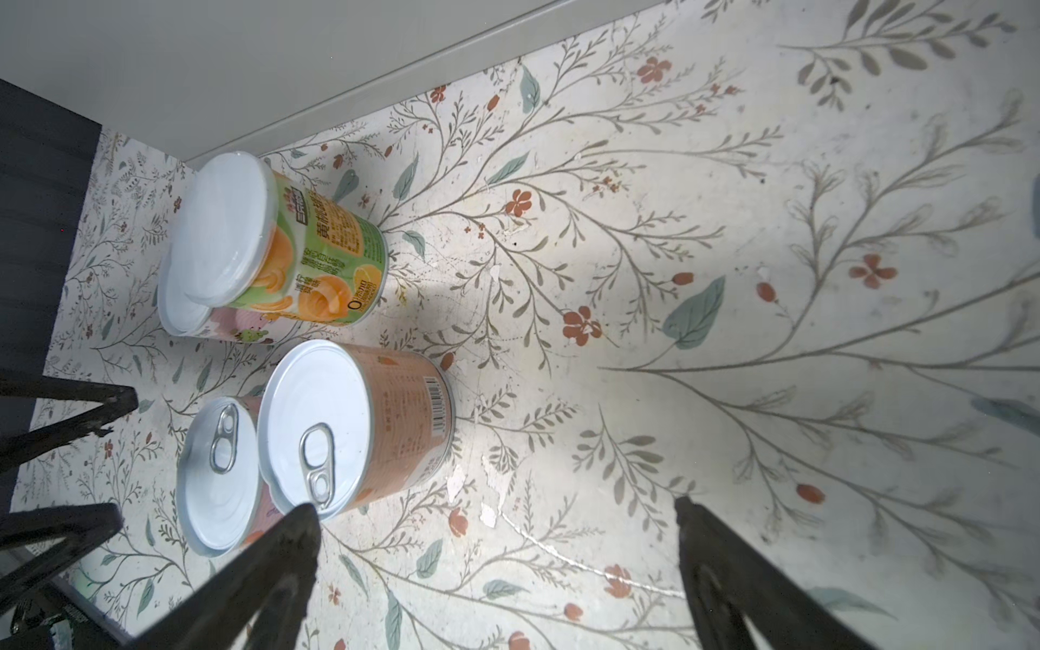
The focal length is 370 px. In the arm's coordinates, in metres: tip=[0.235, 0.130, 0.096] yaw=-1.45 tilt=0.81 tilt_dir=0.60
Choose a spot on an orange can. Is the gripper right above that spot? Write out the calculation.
Orange can: at (361, 421)
Going straight down, the gripper lands at: (578, 472)
Offset right in the image ≈ -0.076 m
Offset up in the image ≈ 0.023 m
Image right, in the arm's axes = (cos(yaw), sin(yaw)) = (cos(-1.45), sin(-1.45)) = (0.121, -0.993)
Image up, in the arm's axes = (-sin(yaw), cos(yaw)) = (0.993, 0.121)
Move = offset right · image right + offset up · image up = -0.076 · (0.121, -0.993) + 0.023 · (0.993, 0.121) = (0.014, 0.078) m
Goal = tip + move = (0.235, 0.130) + (0.014, 0.078) = (0.249, 0.208) m
Distance to move = √(0.014² + 0.078²) = 0.079 m
Lined up (within 0.02 m)? 0.079 ≥ 0.02, so no
